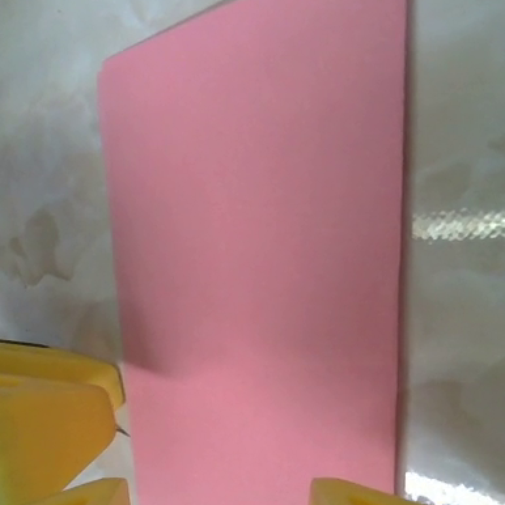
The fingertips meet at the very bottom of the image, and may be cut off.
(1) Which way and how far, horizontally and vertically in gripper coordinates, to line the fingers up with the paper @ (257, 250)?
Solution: 0.9 centimeters to the right, 3.1 centimeters up
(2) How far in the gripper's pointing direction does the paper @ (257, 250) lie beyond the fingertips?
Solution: approximately 5.0 centimeters
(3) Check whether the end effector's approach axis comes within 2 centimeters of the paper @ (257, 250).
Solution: no
